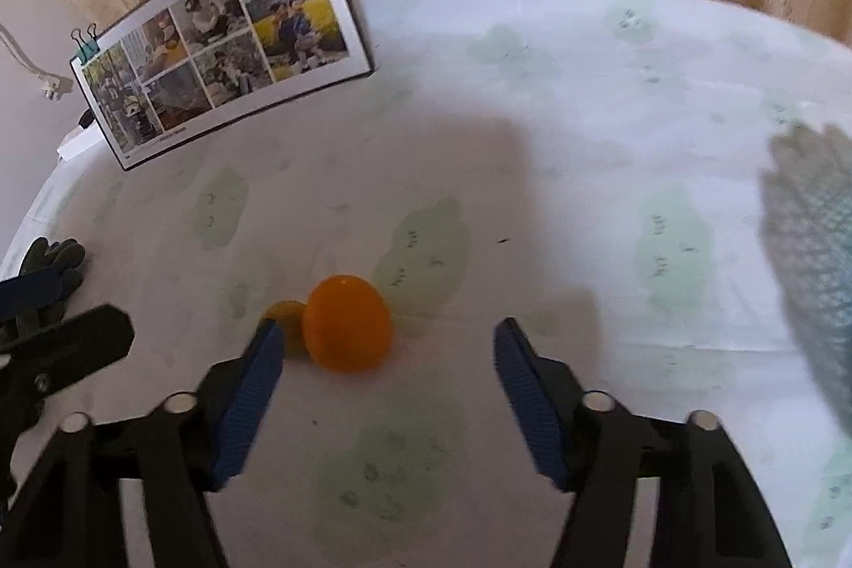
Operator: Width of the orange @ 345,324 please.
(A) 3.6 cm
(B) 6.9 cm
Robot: A
